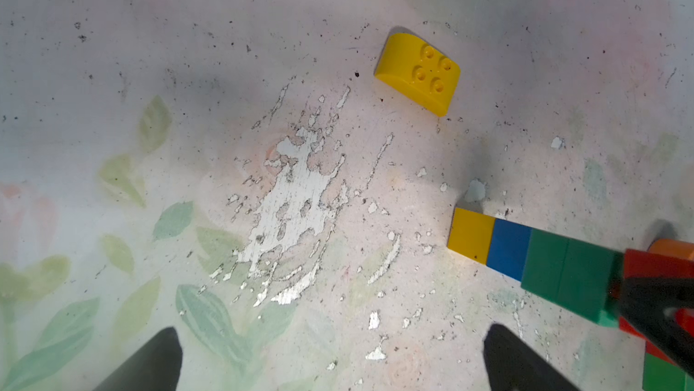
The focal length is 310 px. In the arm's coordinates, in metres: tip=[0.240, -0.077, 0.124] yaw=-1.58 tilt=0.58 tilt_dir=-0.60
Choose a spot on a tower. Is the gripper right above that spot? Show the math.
Tower: pixel (546, 260)
Spot straight below the gripper: (272, 237)
Gap right in the picture ≈ 0.127 m
Gap up in the picture ≈ -0.001 m
Picture right, in the arm's axes = (cos(yaw), sin(yaw)) = (cos(-1.58), sin(-1.58)) = (-0.009, -1.000)
Picture up, in the arm's axes = (-sin(yaw), cos(yaw)) = (1.000, -0.009)
Move = gap right * picture right + gap up * picture up = 0.127 * (-0.009, -1.000) + (-0.001) * (1.000, -0.009) = (-0.002, -0.127) m
Goal = tip + move = (0.240, -0.077) + (-0.002, -0.127) = (0.238, -0.204) m
Distance to move = sqrt((-0.002)^2 + (-0.127)^2) = 0.127 m
Lined up (within 0.02 m)? 0.127 >= 0.02, so no
